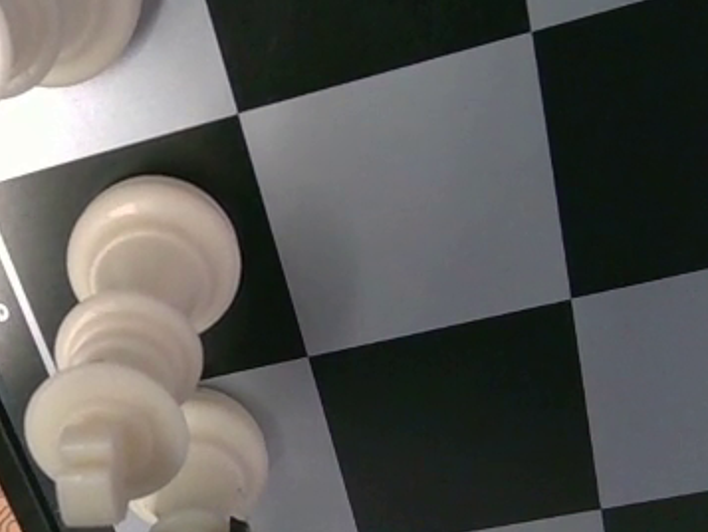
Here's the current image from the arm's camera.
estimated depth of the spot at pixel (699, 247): 4in.
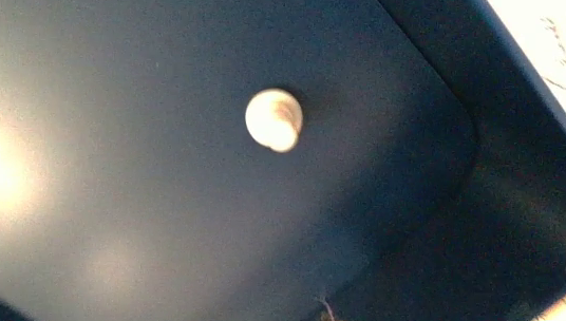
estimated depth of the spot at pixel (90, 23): 5in.
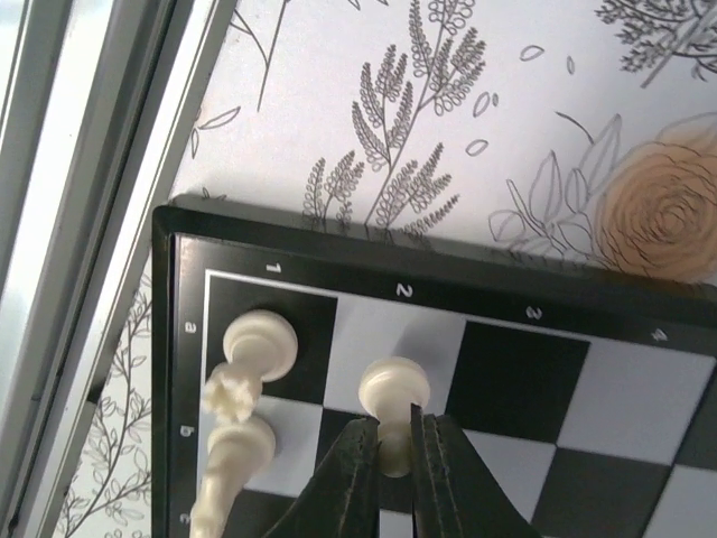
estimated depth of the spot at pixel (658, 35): 4in.
